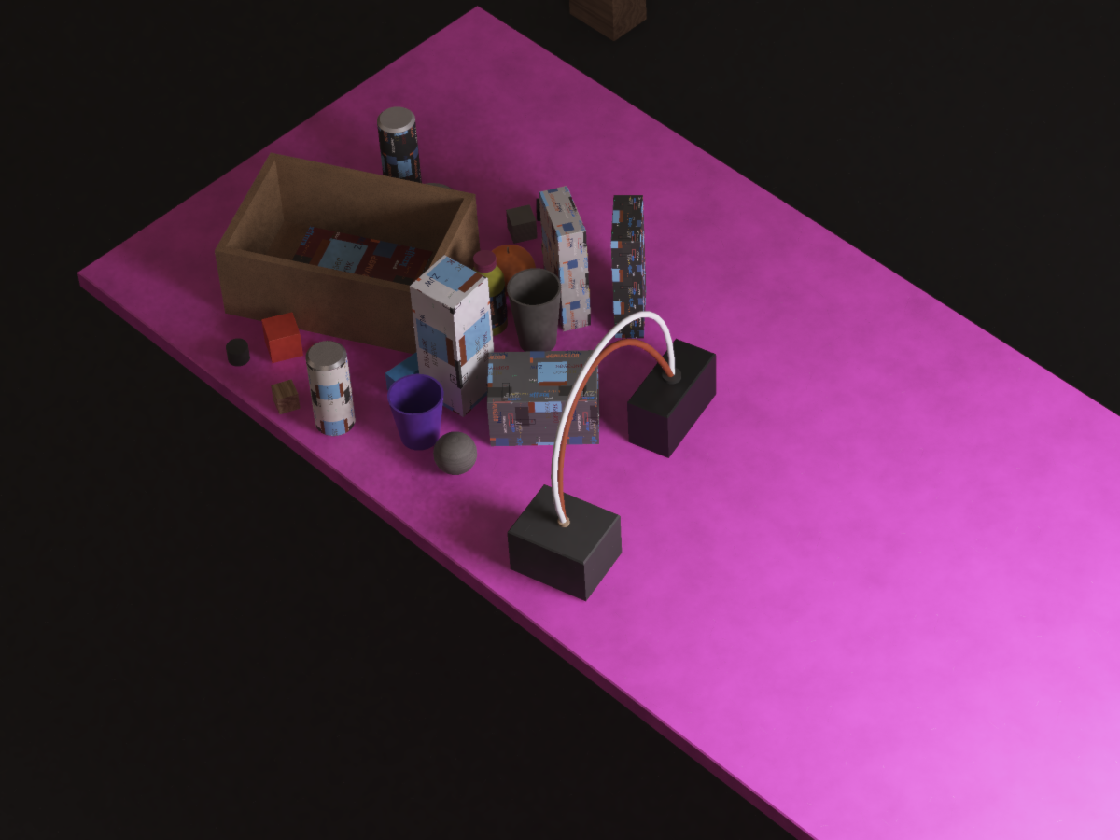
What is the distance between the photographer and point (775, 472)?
164.90 inches

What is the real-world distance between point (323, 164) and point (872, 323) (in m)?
0.781

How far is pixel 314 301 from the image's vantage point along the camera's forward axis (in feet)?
14.260

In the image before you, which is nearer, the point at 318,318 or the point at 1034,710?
the point at 1034,710

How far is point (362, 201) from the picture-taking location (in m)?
4.457

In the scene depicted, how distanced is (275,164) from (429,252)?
9.61 inches

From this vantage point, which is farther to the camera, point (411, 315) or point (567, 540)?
point (411, 315)

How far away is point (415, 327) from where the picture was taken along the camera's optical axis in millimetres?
4212

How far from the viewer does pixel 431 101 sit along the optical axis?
470.0cm

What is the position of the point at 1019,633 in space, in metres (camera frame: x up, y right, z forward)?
(-0.263, 0.567, 3.994)

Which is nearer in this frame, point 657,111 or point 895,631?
point 895,631

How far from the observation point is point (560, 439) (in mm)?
3969

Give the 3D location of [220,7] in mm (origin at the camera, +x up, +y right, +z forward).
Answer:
(780, -641, 6124)

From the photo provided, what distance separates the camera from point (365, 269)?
4440 millimetres

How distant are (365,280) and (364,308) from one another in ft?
0.166

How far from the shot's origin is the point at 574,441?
4.231m

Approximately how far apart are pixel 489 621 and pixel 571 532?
3.537 ft
